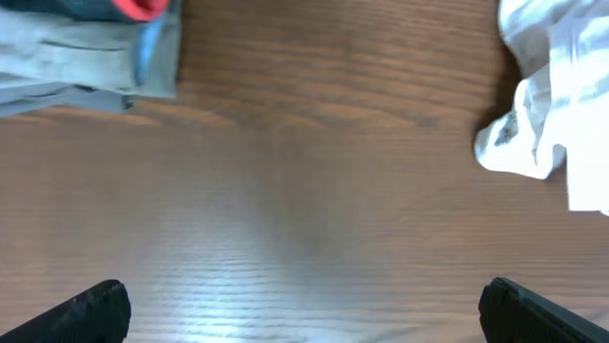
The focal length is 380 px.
- Work out how far the surface at <248, 228> is from the camera's viewpoint. I need it in millimetres.
- Approximately 315 millimeters
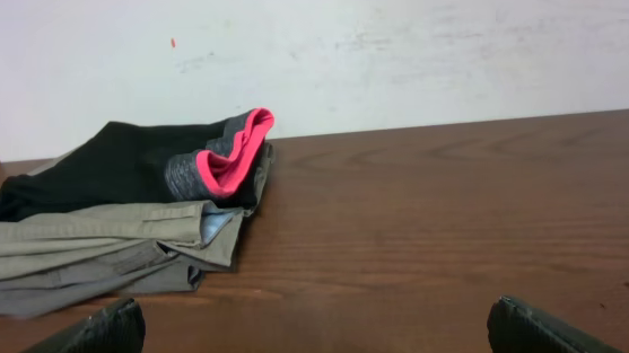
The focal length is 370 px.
- Work out how far the surface at <374, 315> is from the camera's viewpoint. I need it in millimetres.
- Approximately 295 millimeters
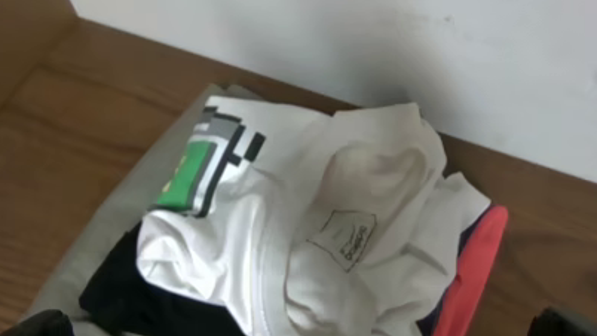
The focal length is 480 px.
- Work out how far the surface at <174, 295> is from the camera's viewpoint. I need it in millimetres.
- Approximately 348 millimeters
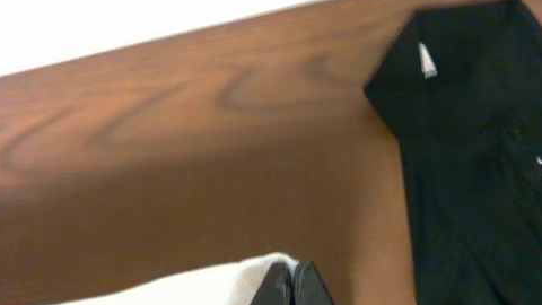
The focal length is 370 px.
- Work out how far the surface at <129, 238> is from the camera's viewpoint. I need it in millimetres.
- Approximately 339 millimeters
